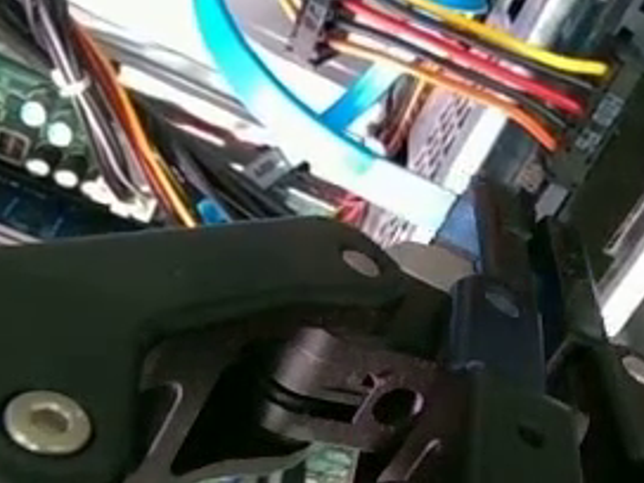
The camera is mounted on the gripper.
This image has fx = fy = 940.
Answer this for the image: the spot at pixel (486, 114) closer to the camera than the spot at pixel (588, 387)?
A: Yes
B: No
B

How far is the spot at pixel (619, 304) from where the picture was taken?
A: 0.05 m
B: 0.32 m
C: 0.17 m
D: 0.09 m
C

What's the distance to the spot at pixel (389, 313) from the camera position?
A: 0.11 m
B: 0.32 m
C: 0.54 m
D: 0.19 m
A

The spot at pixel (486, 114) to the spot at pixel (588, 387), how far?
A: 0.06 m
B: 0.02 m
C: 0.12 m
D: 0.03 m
A

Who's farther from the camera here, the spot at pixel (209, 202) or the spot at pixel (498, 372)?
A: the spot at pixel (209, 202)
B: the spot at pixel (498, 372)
A

